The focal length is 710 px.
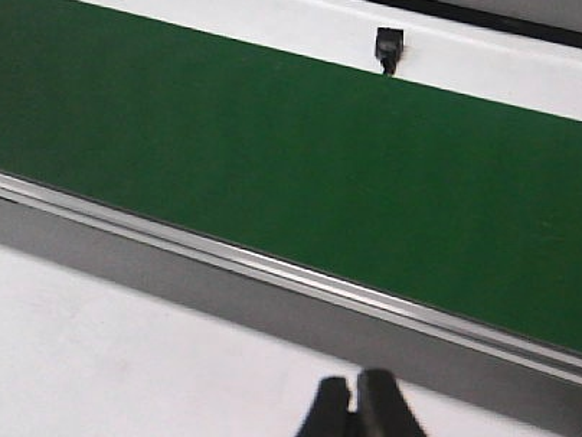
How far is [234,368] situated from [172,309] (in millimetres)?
54

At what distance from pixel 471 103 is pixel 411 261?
0.120 meters

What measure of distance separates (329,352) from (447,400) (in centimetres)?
6.6

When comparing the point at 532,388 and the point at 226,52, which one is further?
the point at 226,52

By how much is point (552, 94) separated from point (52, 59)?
33.7 centimetres

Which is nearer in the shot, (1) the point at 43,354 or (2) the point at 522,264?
(2) the point at 522,264

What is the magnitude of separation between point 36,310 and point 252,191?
0.146 meters

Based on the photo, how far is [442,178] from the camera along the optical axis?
0.360 m

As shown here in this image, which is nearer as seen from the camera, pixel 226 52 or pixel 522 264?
pixel 522 264

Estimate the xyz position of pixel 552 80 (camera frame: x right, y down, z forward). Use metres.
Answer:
(0.193, -0.102, 0.514)

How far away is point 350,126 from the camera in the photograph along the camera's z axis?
0.391 m

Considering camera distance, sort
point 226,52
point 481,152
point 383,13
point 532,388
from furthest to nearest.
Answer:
point 383,13 > point 226,52 > point 481,152 > point 532,388

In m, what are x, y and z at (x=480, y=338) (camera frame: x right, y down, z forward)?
(0.083, 0.053, 0.306)

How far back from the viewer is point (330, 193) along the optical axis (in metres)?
0.358

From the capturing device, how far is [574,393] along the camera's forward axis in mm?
327

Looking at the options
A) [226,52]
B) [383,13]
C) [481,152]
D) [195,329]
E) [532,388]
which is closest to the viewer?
[532,388]

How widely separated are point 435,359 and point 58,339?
204 mm

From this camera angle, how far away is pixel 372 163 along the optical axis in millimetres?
370

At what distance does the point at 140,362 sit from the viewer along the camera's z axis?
0.383 m

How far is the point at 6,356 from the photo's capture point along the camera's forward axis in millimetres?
393

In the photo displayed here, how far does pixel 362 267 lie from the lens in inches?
12.82

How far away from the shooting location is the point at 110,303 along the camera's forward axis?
1.347 feet

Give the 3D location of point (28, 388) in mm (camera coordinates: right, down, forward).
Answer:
(-134, 87, 378)
